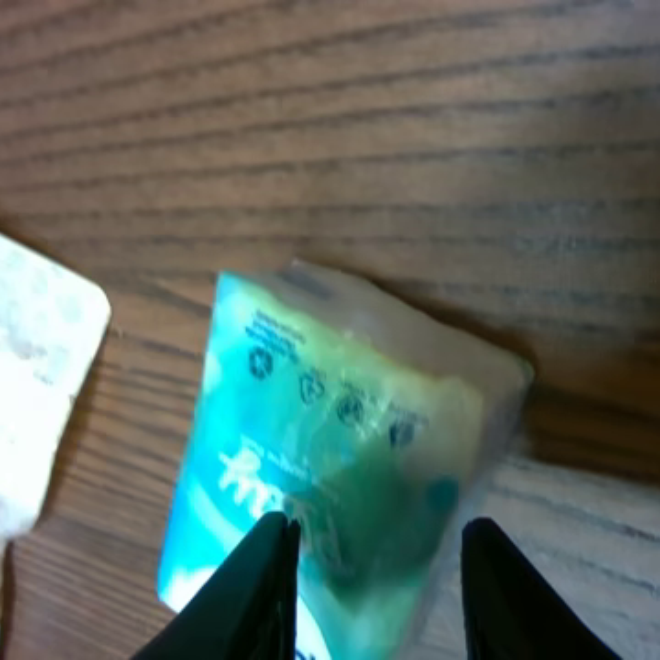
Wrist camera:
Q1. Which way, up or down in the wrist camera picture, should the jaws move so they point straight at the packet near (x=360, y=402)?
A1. Up, in the image.

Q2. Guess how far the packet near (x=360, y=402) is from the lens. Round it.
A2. About 0.09 metres from the camera.

